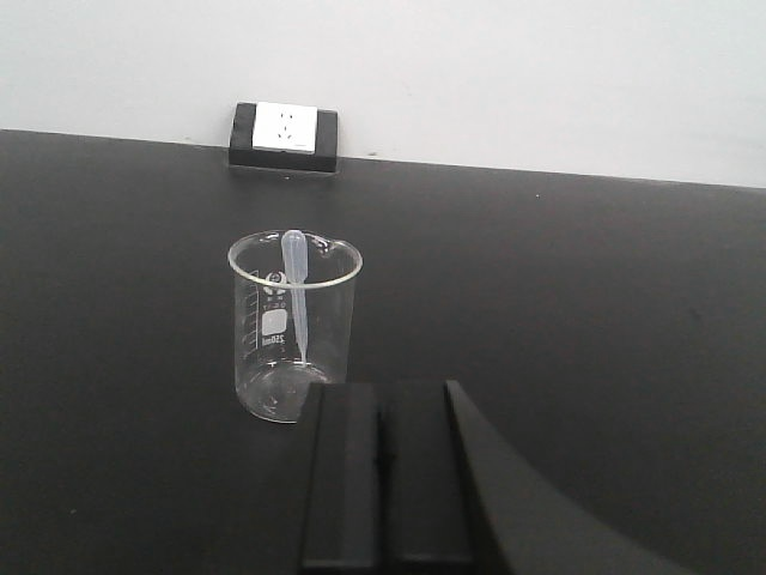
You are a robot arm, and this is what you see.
Question: Exceeds 5.2 cm in width: the white wall socket at column 285, row 126? Yes or no?
Answer: Yes

Question: depth of the white wall socket at column 285, row 126
Answer in cm. Leave out the unit.
Answer: 83.5

